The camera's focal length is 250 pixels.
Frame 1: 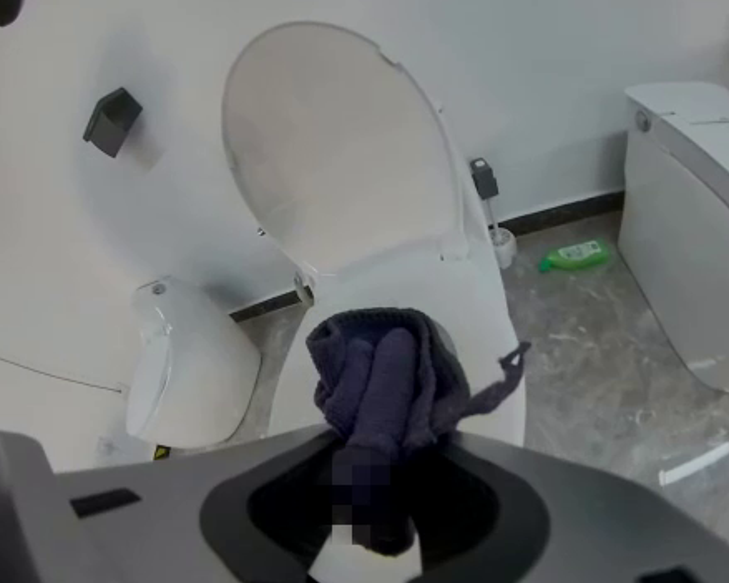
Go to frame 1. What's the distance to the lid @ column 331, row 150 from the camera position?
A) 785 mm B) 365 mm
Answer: B
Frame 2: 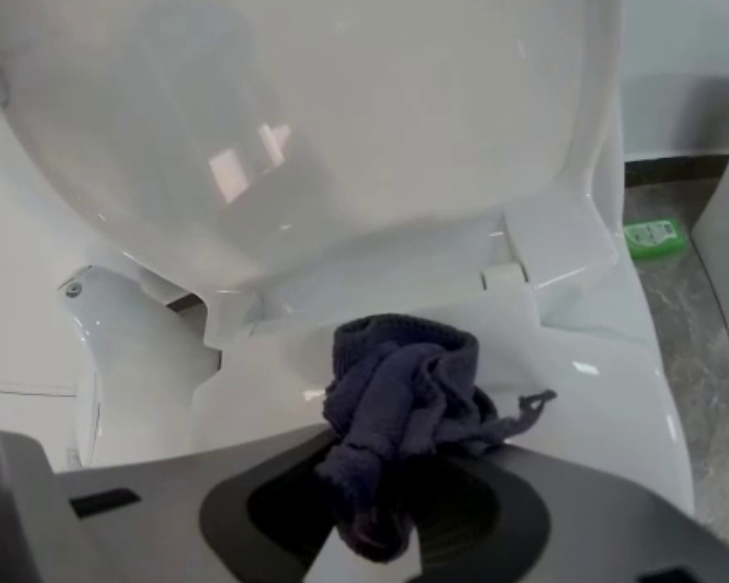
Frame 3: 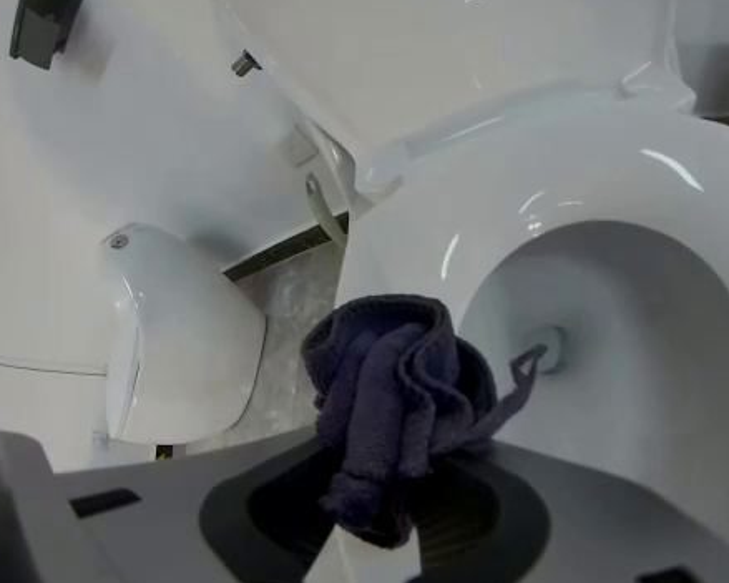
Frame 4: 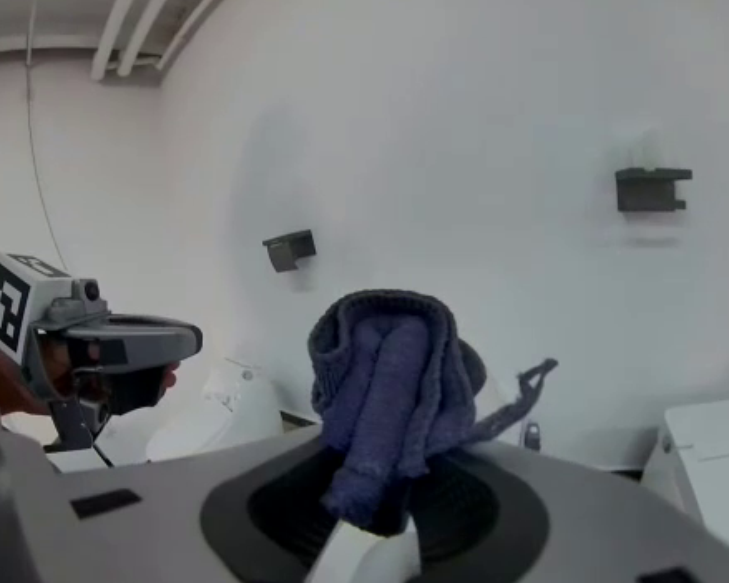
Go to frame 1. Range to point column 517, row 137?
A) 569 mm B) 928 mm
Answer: A
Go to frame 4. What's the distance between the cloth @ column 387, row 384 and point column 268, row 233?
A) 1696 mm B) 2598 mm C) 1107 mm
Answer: C
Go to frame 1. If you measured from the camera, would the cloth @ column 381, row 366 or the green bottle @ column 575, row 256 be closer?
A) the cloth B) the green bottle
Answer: A
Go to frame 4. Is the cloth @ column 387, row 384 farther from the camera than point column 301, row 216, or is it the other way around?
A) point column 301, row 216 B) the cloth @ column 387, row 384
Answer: A
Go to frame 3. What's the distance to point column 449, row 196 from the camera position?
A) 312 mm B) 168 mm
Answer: B
